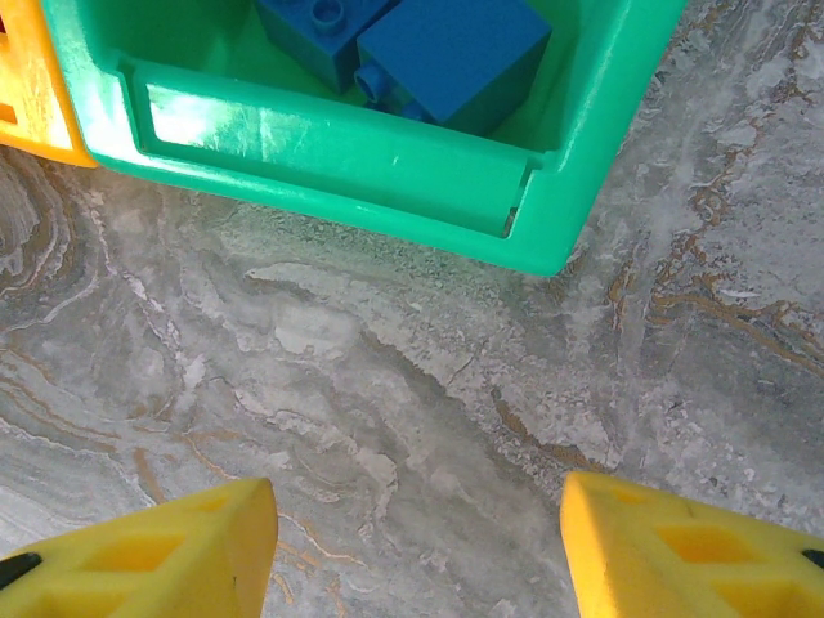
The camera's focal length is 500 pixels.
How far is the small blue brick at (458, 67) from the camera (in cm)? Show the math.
True span ≈ 4.7 cm
Opposite edges: (361, 67), (537, 67)
Apparent span = 537 - 361 = 176 px
Distance = focal length · true span / apparent span = 500 · 4.7 / 176 = 13.4 cm
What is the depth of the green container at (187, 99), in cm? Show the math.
True span ≈ 12.2 cm
Opposite edges: (84, 137), (622, 137)
Apparent span = 622 - 84 = 538 px
Distance = focal length · true span / apparent span = 500 · 12.2 / 538 = 11.3 cm
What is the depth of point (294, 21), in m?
0.138
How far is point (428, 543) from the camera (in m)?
0.138
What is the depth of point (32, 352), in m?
0.150
